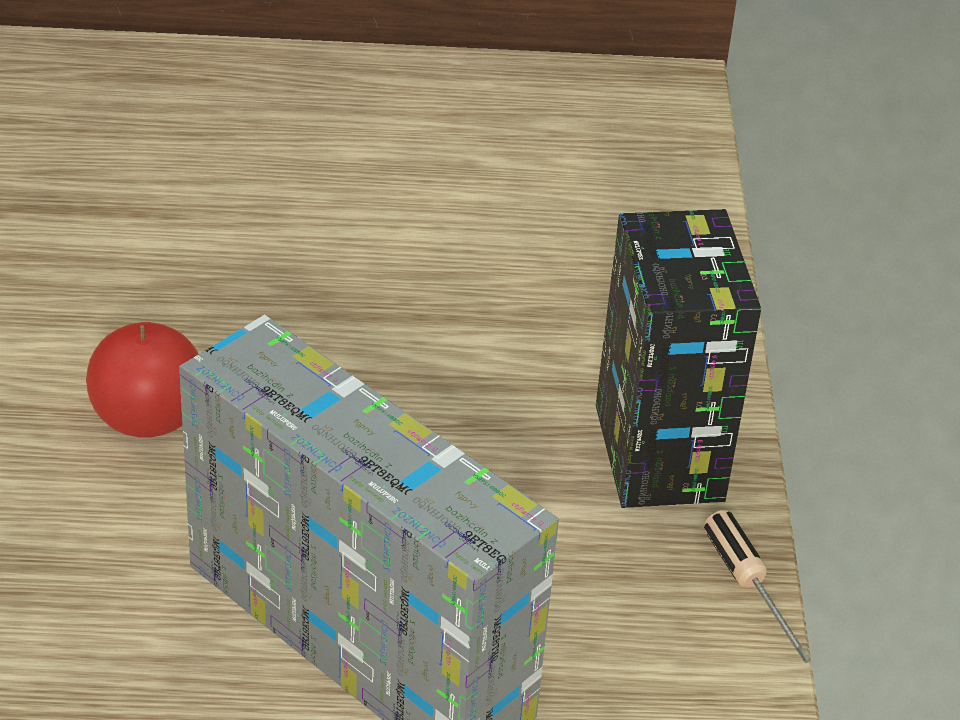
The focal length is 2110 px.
Between the box at pixel (675, 356) and the spot at (811, 507), how far is it? Round it.
roughly 128 centimeters
Is it the spot at (418, 579) or the screwdriver at pixel (743, 562) that's closer to the camera?
the spot at (418, 579)
What's the range from the camera to the box at pixel (675, 356)? Round it.
roughly 122 centimeters
Could you work out the distance between the screwdriver at pixel (743, 562) and the spot at (489, 679)? Round it.
roughly 21 centimeters
